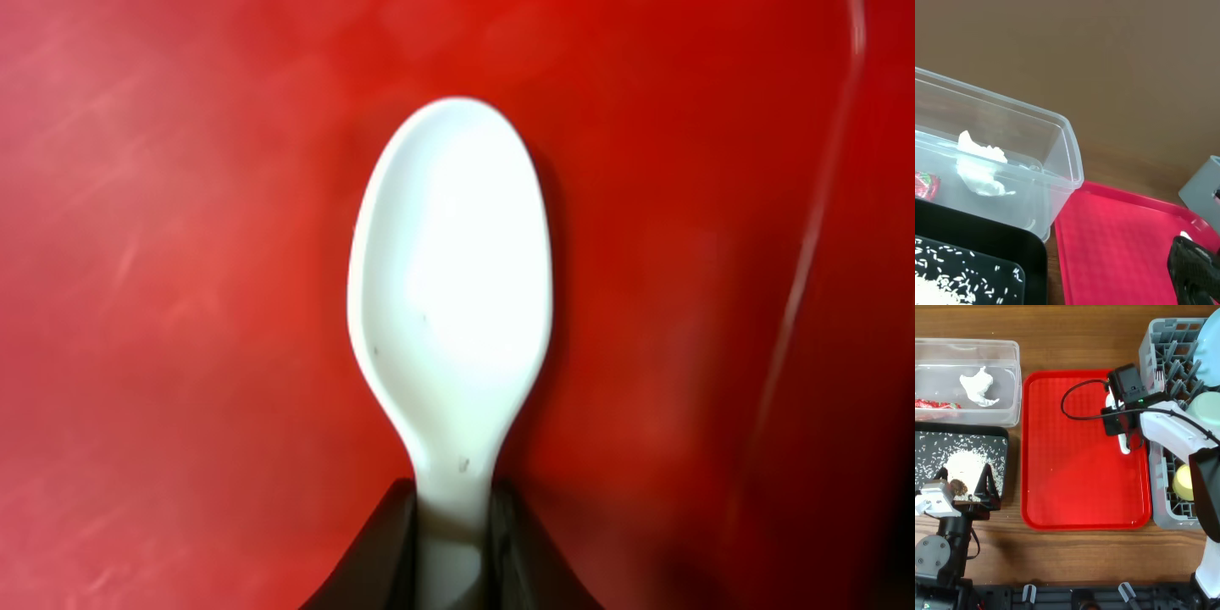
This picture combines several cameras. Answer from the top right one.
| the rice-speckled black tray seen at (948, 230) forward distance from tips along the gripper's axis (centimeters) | 14.6 |
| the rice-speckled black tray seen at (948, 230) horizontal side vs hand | left |
